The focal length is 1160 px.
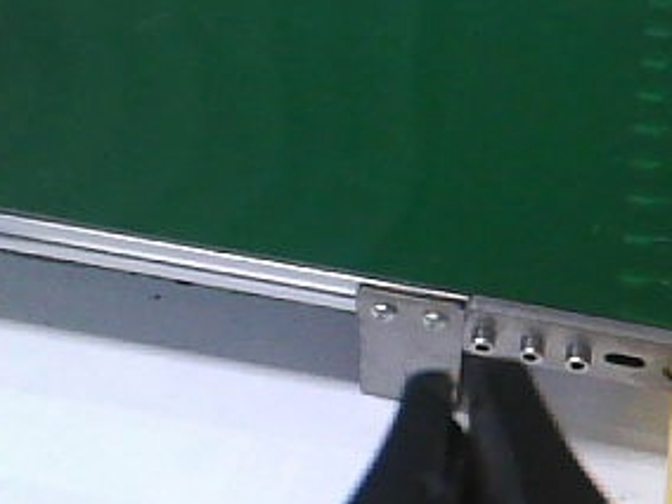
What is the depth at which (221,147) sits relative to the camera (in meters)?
0.377

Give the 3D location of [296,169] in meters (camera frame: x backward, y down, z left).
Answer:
(-0.371, -0.026, 0.012)

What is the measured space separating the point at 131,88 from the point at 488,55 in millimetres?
120

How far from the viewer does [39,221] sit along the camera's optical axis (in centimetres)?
36.5

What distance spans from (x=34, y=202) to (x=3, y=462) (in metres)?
0.090

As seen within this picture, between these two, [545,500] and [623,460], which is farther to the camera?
[623,460]

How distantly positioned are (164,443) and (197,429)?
0.44 inches

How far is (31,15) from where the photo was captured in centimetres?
41.0

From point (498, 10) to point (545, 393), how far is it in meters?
0.136

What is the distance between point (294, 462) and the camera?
39.5 centimetres

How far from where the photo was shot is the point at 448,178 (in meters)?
0.367

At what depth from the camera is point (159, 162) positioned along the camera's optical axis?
1.229 feet

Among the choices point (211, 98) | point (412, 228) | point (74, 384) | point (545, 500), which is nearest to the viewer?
point (545, 500)

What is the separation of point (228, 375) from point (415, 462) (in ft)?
1.063

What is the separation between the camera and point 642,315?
33.8 centimetres

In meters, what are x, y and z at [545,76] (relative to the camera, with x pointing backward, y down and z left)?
(-0.388, -0.059, -0.071)

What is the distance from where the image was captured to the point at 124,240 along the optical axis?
361 millimetres

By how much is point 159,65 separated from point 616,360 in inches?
7.04

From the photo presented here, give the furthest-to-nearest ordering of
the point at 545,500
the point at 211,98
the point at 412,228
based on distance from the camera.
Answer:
the point at 211,98
the point at 412,228
the point at 545,500

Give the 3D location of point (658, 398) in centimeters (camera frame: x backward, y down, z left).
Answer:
(-39.9, 5.1, -11.1)

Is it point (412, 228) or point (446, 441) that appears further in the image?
point (412, 228)

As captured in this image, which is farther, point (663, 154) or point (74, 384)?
point (74, 384)

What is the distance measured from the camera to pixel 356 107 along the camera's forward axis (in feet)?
1.260
